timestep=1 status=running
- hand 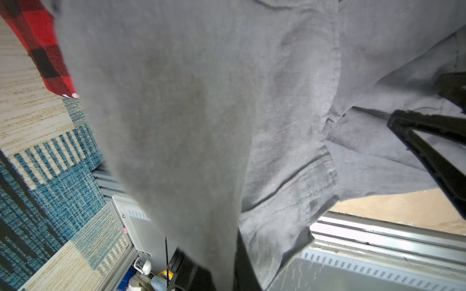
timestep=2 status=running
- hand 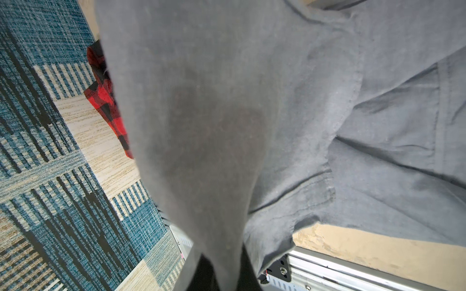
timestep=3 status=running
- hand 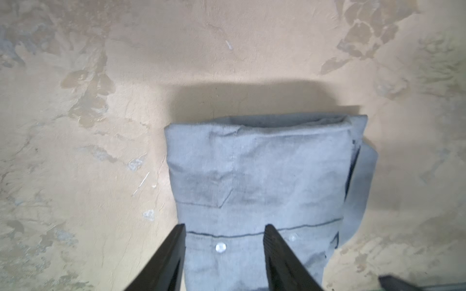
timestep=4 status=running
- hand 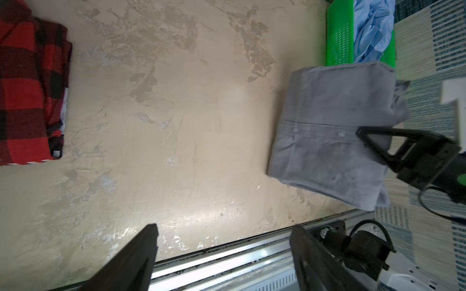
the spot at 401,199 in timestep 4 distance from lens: 0.581m.
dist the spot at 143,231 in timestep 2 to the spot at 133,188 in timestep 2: 0.134m.
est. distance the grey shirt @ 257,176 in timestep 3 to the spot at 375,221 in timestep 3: 0.263m.
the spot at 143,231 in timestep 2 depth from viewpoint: 0.512m.
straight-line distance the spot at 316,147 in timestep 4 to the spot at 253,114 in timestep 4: 0.164m.
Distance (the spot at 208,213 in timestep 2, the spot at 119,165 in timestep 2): 0.474m.
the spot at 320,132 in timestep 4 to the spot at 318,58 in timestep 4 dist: 0.341m.
